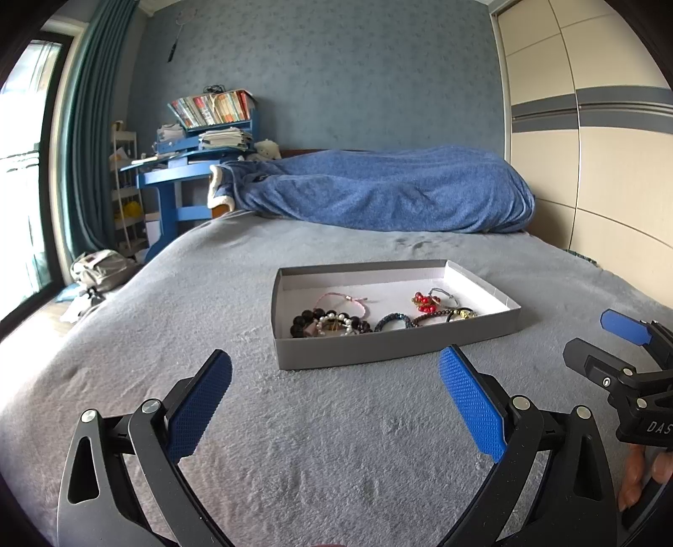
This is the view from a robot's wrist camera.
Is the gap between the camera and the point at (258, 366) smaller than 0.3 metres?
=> yes
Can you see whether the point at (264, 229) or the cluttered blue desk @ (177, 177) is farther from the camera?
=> the cluttered blue desk @ (177, 177)
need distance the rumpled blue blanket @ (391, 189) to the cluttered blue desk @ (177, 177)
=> 1.215 metres
